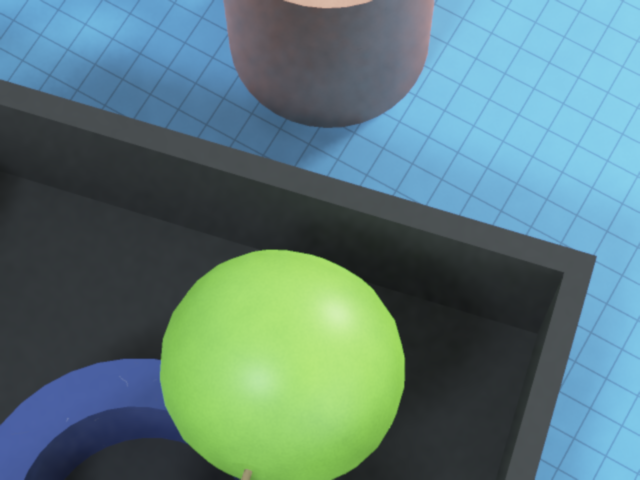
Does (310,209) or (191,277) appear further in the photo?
(191,277)

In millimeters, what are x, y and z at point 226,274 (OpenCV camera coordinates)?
(-28, 10, 480)

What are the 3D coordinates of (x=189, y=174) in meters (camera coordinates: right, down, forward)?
(-0.044, -0.022, 0.545)

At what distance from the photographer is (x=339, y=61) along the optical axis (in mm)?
562

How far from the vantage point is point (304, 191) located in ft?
1.734

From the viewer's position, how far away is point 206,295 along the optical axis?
47.7 cm

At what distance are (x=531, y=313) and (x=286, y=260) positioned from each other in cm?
12.3

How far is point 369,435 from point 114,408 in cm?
9.7

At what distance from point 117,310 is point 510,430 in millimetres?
149

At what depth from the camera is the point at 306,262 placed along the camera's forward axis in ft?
1.579

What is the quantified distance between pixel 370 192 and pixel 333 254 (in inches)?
2.10

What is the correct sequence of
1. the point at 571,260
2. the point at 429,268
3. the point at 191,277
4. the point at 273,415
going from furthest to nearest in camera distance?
the point at 191,277 → the point at 429,268 → the point at 571,260 → the point at 273,415

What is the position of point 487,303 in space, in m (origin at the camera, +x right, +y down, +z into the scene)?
(0.059, 0.023, 0.572)

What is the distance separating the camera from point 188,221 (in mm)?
593

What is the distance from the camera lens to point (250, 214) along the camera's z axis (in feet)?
1.849

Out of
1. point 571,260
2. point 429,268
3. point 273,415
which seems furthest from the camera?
point 429,268

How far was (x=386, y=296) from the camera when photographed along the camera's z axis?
592 mm

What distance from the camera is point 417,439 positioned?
57.4cm

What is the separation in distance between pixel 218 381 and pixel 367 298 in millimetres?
52

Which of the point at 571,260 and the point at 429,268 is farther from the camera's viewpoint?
the point at 429,268

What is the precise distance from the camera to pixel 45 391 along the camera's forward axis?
0.532 meters

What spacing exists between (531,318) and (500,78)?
0.104 meters

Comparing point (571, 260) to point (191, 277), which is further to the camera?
point (191, 277)
